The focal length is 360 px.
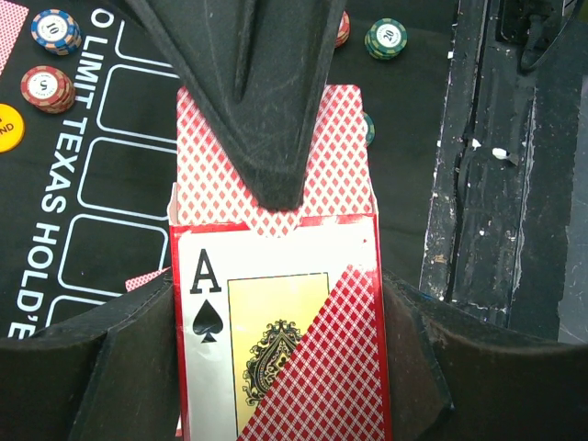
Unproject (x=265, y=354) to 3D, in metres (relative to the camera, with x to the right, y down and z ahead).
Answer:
(-0.007, 0.039, 0.107)

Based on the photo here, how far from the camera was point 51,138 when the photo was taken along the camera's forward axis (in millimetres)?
352

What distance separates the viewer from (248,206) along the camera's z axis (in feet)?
0.37

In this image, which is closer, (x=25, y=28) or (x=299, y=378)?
(x=299, y=378)

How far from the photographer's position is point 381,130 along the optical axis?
0.38m

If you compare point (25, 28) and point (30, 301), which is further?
point (25, 28)

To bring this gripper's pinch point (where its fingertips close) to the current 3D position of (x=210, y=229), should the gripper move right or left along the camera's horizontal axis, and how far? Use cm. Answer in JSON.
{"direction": "left", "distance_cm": 2.1}

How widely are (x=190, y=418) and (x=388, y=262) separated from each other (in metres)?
0.29

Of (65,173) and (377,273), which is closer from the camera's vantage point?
(377,273)

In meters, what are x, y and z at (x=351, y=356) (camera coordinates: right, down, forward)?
(0.019, 0.040, 0.108)

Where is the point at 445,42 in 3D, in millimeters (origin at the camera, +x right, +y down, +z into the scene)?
(177, -203, 399)

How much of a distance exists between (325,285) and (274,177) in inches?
1.42

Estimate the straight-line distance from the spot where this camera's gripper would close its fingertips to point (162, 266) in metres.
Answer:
0.23

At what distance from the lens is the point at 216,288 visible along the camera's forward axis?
0.11 m

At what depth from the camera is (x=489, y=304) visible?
37.2cm

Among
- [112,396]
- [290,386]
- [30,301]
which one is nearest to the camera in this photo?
[112,396]

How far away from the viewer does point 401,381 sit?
0.09m

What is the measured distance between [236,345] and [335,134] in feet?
0.24

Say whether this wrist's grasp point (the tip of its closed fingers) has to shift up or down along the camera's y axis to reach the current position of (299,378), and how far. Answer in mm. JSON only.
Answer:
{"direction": "down", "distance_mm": 28}

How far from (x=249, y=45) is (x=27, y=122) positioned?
1.171ft

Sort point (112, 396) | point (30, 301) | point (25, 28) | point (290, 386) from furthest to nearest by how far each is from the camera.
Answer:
point (25, 28), point (30, 301), point (290, 386), point (112, 396)

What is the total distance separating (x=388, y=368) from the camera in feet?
0.32

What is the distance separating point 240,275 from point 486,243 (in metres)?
0.35

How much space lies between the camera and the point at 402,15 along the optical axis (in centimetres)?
39.9

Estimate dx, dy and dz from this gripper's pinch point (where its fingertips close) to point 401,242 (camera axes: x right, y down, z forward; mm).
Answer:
(118, 1, 217)

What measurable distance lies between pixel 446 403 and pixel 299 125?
0.08m

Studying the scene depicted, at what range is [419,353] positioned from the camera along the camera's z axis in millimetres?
75
